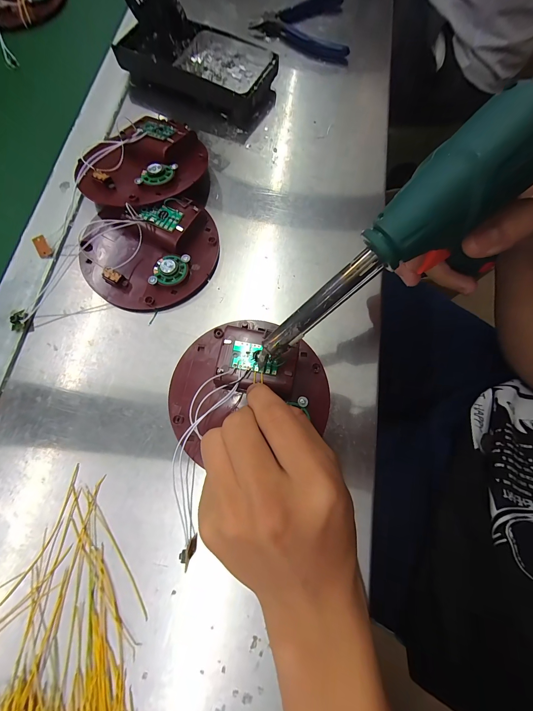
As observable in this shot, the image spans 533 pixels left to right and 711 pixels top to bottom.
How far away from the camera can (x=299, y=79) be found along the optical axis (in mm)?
320

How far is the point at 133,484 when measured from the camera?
8.00 inches

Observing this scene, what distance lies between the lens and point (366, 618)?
0.154m

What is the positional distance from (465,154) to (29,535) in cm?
33.7

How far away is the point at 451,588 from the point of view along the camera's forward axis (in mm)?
253

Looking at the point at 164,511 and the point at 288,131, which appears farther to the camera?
the point at 288,131

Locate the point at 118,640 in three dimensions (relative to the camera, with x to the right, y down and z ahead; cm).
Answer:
(-9.4, 18.0, 17.7)

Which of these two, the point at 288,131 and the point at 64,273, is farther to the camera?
the point at 288,131

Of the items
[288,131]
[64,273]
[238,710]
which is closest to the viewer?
[238,710]

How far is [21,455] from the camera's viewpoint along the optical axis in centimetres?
20.7

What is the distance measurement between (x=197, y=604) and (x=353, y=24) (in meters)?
0.656

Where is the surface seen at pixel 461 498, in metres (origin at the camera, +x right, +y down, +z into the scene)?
(0.202, 0.148, 0.289)

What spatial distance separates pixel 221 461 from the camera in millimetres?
144

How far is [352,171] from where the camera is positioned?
1.036ft

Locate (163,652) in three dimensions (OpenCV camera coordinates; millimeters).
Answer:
(-64, 186, 175)

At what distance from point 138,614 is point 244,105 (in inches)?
17.64

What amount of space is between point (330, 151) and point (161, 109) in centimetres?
20.8

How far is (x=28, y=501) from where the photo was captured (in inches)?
7.79

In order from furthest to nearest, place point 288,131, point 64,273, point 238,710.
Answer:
point 288,131 → point 64,273 → point 238,710

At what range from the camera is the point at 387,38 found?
39.9 cm

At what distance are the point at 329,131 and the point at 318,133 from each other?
0.012m

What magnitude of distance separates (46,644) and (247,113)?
47.6 centimetres
